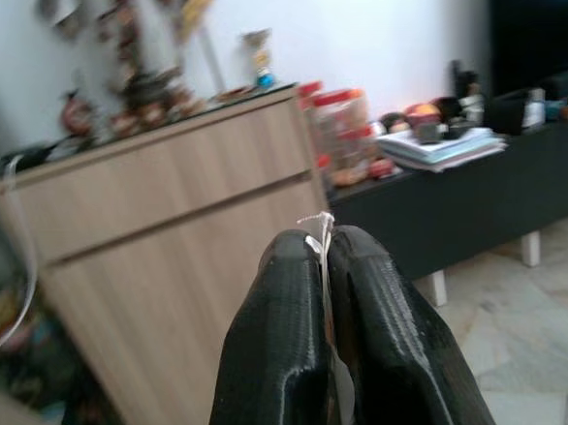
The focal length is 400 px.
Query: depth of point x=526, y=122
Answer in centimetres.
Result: 111.3
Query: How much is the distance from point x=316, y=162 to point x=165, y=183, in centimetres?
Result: 30.3
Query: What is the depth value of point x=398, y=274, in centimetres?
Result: 7.2
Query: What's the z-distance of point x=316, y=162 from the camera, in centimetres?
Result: 81.3
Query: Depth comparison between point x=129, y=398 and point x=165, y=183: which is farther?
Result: point x=129, y=398
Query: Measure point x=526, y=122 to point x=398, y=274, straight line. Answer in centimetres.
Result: 127.1
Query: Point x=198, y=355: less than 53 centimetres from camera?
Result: No.
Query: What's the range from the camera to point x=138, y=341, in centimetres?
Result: 82.3
